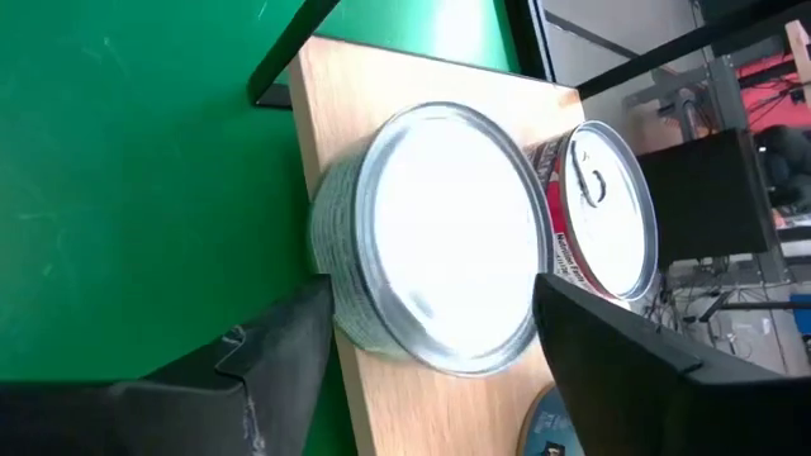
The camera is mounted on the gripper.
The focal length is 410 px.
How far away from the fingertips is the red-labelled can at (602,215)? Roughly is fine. 11 centimetres.
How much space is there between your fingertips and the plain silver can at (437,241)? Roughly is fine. 2 centimetres.
